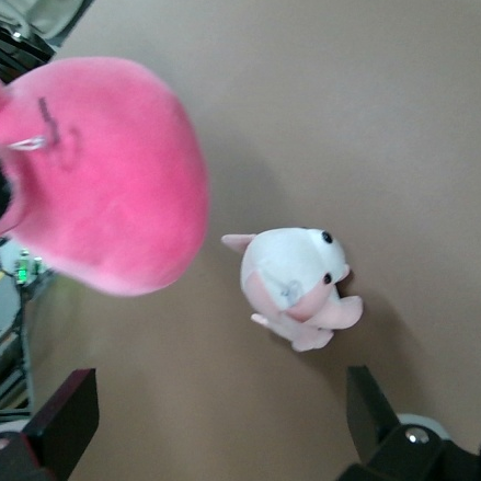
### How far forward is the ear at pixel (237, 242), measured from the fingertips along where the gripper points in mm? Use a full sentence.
The fingertips would draw level with the ear at pixel (237, 242) after a forward move of 325 mm.

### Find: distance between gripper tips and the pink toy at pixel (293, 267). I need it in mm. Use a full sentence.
From the fingertips, the distance to the pink toy at pixel (293, 267) comes to 265 mm.

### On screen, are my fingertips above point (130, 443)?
Yes.

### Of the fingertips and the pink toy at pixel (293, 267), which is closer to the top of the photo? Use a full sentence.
The pink toy at pixel (293, 267) is closer to the top edge than the fingertips.

